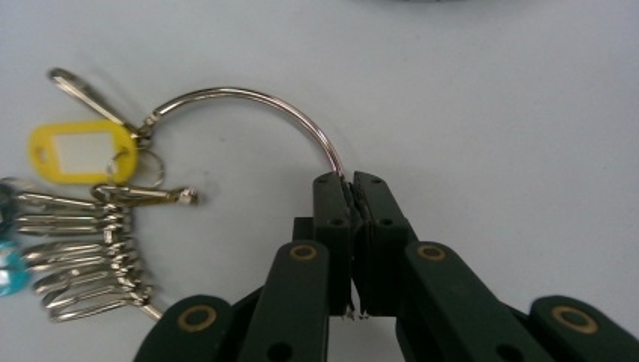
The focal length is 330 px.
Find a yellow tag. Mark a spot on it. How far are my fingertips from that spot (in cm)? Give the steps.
Where the fingertips would meet: pixel (344, 199), depth ≈ 11.2 cm
Yellow tag: pixel (76, 148), depth ≈ 11.1 cm
Ahead = object depth - fingertip depth = 11.1 - 11.2 = -0.1 cm
Right of the fingertips ≈ -9.2 cm
Down from the fingertips ≈ -1.8 cm
Distance = √(ahead² + right² + down²) = √((-0.1)² + (-9.2)² + (-1.8)²) = 9.4 cm
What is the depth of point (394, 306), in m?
0.080
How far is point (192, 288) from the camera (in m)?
0.122
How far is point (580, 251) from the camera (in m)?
0.112
